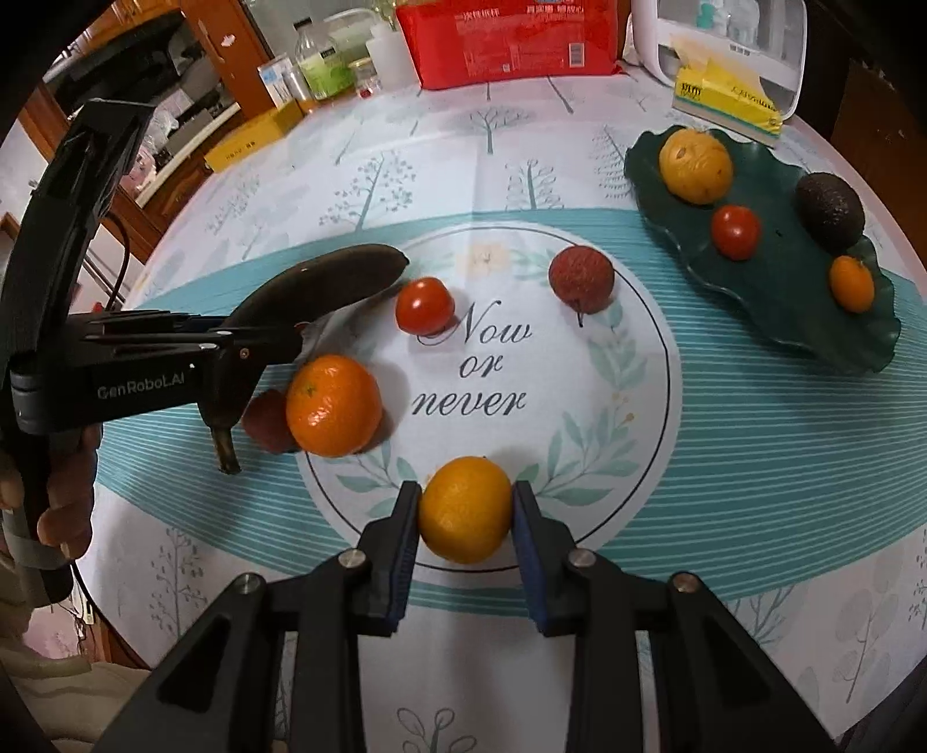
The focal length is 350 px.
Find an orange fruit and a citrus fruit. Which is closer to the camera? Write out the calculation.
Orange fruit: pixel (333, 395), depth ≈ 13.7 cm
Citrus fruit: pixel (464, 508), depth ≈ 9.8 cm
Comparison: 9.8 < 13.7
Closer: citrus fruit
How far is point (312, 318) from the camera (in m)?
0.168
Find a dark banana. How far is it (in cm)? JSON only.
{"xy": [326, 283], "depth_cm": 16.2}
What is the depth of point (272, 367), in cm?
19.5
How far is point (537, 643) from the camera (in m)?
0.114
